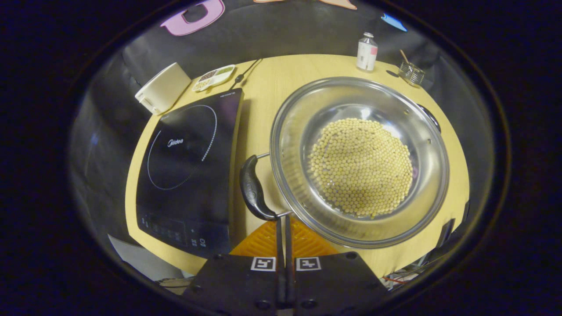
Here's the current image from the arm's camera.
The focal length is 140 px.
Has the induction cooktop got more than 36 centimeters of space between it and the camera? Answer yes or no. no
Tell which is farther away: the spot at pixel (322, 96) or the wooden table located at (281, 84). the wooden table located at (281, 84)
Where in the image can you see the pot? (359, 159)
